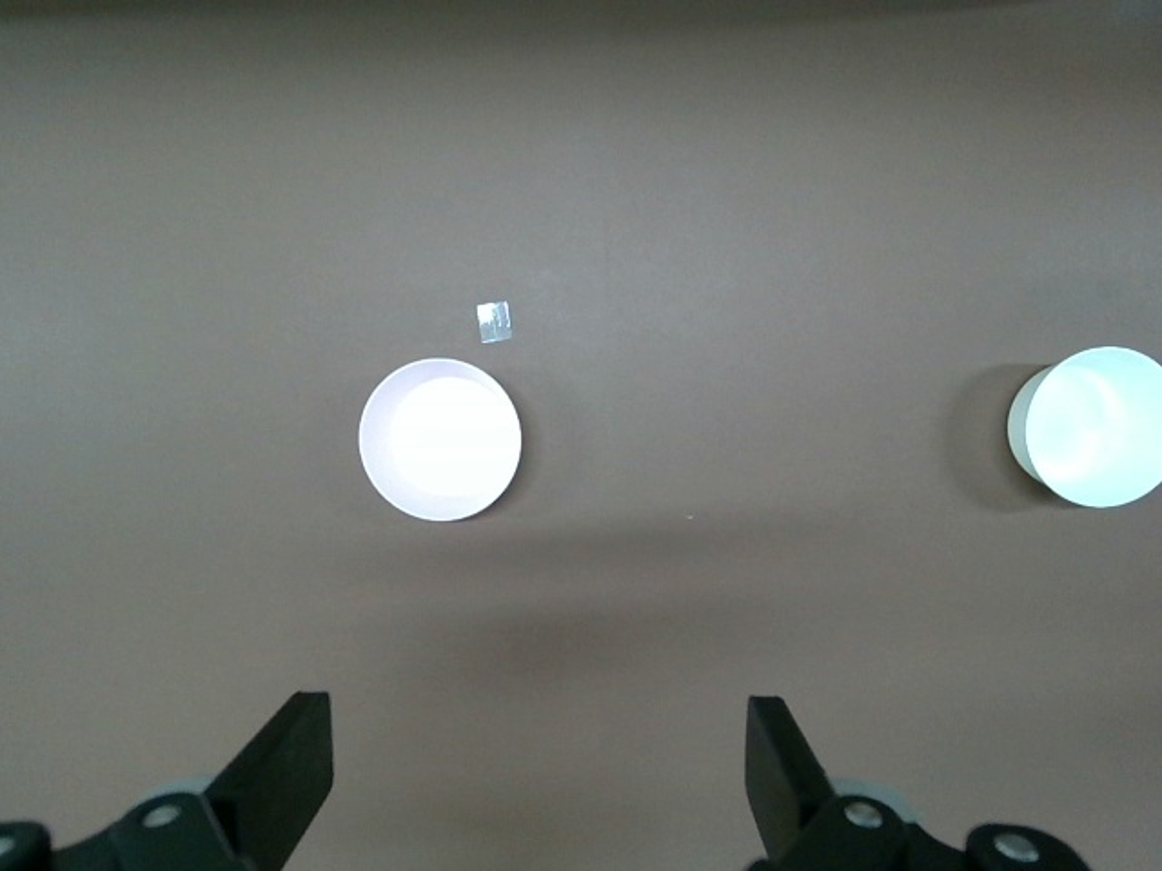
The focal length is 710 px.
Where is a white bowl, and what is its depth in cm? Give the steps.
Location: (1090, 427)
Edge pixels: (1083, 351), (1083, 505)
Size in the image = 505 - 351 = 154 px
True size ≈ 11.6 cm
Distance = focal length · true size / size in the image = 710 · 11.6 / 154 = 53.5 cm
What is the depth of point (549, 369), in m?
0.56
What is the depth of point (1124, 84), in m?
0.53
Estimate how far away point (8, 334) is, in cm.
55.4
